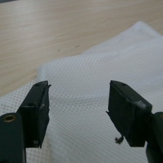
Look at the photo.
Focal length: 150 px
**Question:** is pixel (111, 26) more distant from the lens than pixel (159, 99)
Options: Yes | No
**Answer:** Yes

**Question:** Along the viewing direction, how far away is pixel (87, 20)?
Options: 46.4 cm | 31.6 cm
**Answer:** 31.6 cm

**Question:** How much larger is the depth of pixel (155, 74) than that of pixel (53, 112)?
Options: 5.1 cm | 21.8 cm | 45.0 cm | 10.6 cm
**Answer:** 5.1 cm

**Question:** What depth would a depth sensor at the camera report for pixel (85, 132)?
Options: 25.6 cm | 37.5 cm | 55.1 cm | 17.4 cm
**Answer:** 17.4 cm

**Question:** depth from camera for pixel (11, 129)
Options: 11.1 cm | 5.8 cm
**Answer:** 5.8 cm

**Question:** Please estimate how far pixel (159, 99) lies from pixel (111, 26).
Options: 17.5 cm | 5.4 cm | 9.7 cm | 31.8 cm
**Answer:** 17.5 cm

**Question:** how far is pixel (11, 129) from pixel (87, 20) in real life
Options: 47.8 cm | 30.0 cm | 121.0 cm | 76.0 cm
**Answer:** 30.0 cm

